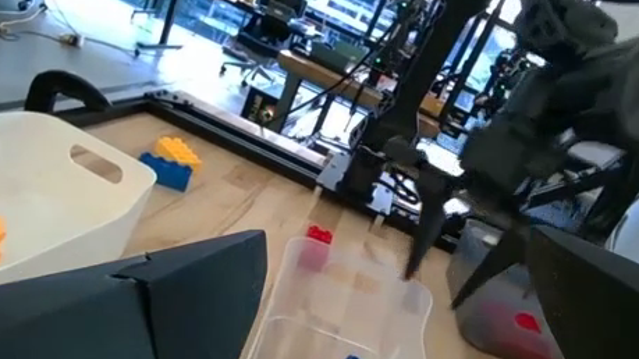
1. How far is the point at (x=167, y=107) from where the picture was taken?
From where the picture was taken, the point at (x=167, y=107) is about 76.7 cm away.
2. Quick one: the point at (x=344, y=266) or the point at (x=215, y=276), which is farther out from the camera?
Of the point at (x=215, y=276) and the point at (x=344, y=266), the one with the larger depth is the point at (x=344, y=266).
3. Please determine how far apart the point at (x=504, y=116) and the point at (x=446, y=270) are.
The direct distance between the point at (x=504, y=116) and the point at (x=446, y=270) works out to 36.3 cm.
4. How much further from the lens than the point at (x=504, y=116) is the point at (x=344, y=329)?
The camera's distance to the point at (x=344, y=329) is greater than its distance to the point at (x=504, y=116) by 11.1 cm.
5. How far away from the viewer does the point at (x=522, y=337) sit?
In this image, the depth of the point at (x=522, y=337) is roughly 49.2 cm.
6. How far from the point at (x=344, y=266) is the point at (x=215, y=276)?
The Euclidean distance from the point at (x=215, y=276) to the point at (x=344, y=266) measures 36.9 cm.
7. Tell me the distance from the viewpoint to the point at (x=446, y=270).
Measured from the camera, the point at (x=446, y=270) is 65.2 cm away.
